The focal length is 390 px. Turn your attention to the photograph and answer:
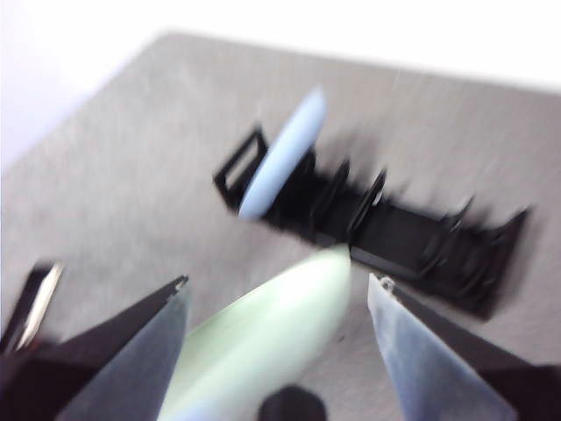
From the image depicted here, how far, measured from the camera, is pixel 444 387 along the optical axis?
8.8cm

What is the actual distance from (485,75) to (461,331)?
0.73 metres

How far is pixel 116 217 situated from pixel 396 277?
472 mm

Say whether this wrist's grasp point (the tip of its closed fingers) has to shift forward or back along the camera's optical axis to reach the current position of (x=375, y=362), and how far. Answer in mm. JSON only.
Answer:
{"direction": "forward", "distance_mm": 329}

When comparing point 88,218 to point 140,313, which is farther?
point 88,218

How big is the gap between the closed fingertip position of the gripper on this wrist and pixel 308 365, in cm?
37.7

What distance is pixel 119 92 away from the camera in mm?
904

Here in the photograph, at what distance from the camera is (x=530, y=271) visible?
1.603ft

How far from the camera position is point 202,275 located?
0.58 metres

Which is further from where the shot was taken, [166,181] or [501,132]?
[166,181]

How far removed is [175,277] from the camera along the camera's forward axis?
586 mm

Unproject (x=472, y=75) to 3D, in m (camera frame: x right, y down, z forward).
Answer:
(0.330, -0.238, 0.708)

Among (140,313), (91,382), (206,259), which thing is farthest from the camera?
(206,259)

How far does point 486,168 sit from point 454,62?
0.765 ft

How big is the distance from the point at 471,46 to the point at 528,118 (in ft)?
0.51

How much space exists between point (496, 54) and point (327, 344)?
1.780 feet

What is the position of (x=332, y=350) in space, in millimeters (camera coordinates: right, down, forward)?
(55, 171, 480)

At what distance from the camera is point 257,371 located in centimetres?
24.3

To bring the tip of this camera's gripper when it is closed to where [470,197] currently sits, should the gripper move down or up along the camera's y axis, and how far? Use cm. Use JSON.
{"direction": "up", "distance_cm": 4.2}

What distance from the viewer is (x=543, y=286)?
1.557 feet

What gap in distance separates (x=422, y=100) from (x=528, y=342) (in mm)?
429

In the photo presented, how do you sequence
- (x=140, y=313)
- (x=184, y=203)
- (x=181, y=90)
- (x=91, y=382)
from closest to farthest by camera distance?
(x=91, y=382), (x=140, y=313), (x=184, y=203), (x=181, y=90)

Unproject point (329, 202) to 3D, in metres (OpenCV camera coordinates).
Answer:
(0.059, -0.010, 0.560)

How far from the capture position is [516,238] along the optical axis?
451 mm

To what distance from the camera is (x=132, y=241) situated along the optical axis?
2.106 feet

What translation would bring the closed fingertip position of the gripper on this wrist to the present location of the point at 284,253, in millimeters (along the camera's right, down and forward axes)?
(-4, 39, 441)

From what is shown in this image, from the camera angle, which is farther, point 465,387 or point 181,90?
point 181,90
